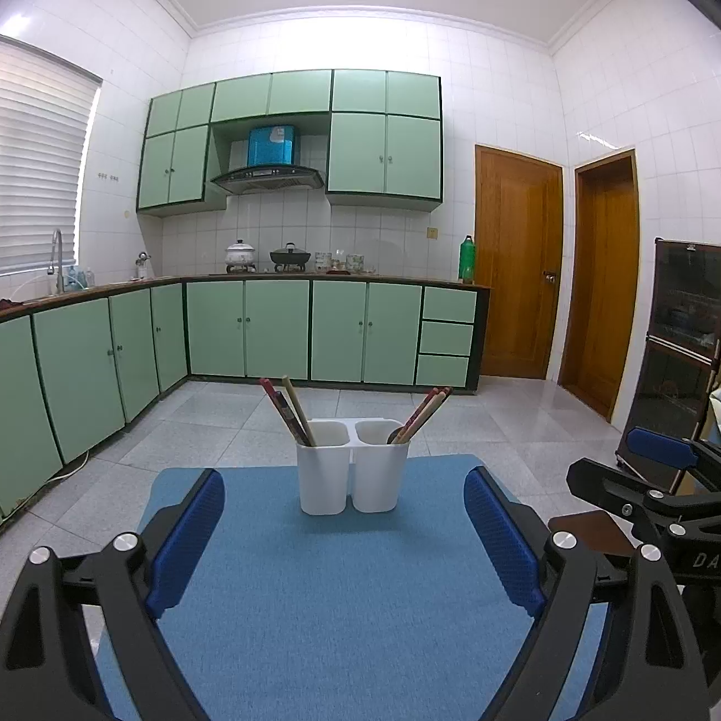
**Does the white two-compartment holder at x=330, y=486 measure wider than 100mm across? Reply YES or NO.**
YES

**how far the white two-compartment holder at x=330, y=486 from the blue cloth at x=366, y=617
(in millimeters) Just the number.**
185

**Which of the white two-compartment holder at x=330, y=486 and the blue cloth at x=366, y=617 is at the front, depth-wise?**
blue cloth

